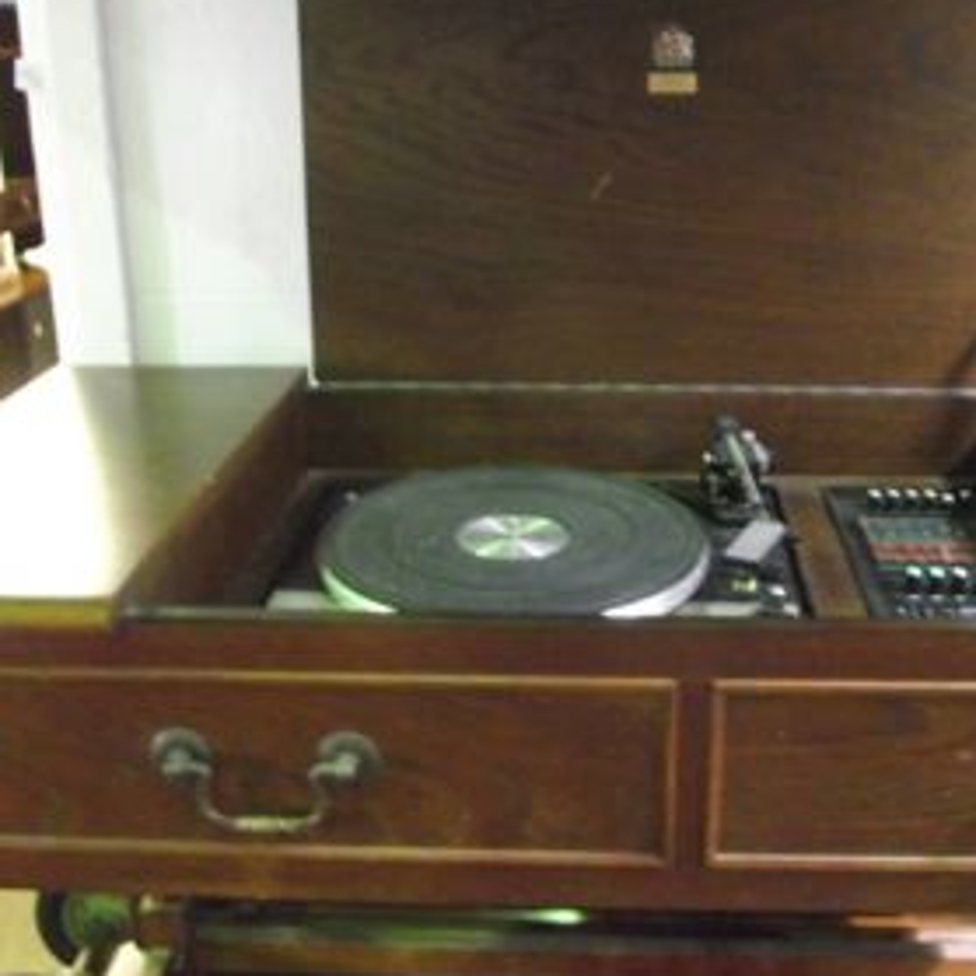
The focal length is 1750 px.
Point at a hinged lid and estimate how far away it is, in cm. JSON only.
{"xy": [680, 117], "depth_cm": 147.6}
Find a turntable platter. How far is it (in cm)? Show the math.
Pixel: (515, 547)
Opposite edges: (320, 547), (708, 547)
Size in the image = 708 - 320 = 388 px
Real size ~ 29.0 cm
Depth = focal length * real size / size in the image = 1750 * 29.0 / 388 = 130.8 cm
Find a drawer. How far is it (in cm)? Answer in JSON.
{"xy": [271, 743], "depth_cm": 114.3}
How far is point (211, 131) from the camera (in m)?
1.565
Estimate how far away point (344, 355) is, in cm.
154.8
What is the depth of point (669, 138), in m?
1.482
